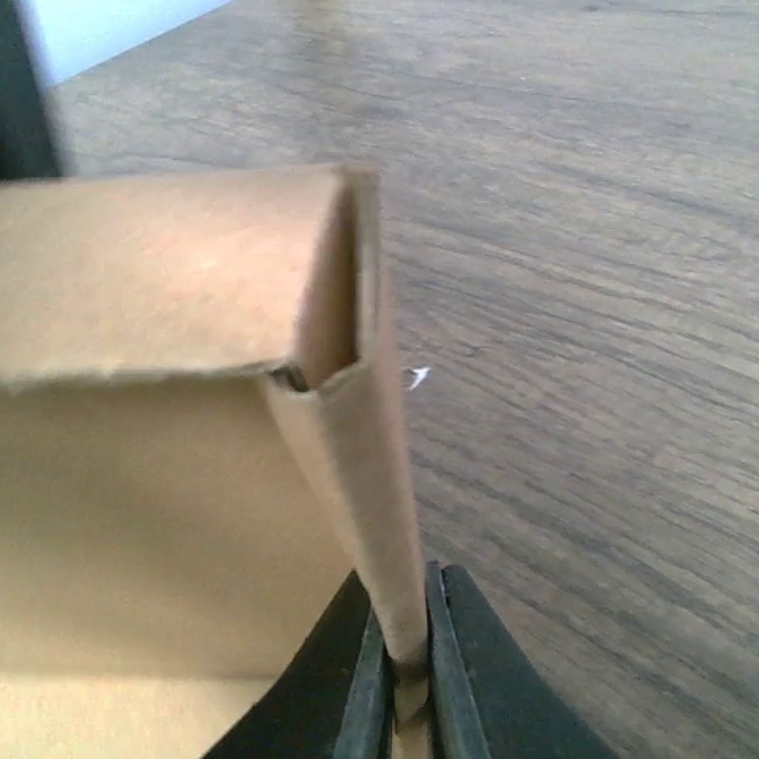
Give the depth of the box @ 120,362 relative to the camera. Measure in cm. No need to be exact. Reply in plain English.
From the viewpoint of this photo, the box @ 120,362 is 5 cm away.

Compute the lateral displacement of the box @ 120,362 from the center of the fingertips. Measure in cm. No need to be exact. Reply in plain English.
With respect to the gripper tips, the lateral displacement of the box @ 120,362 is 2 cm to the left.

What vertical correction in the tool frame aligns the tool tip with the box @ 120,362 in cm? No need to be exact. Reply in plain English.
The up/down offset of the box @ 120,362 from the tool axis, in the end effector's frame, is 5 cm up.

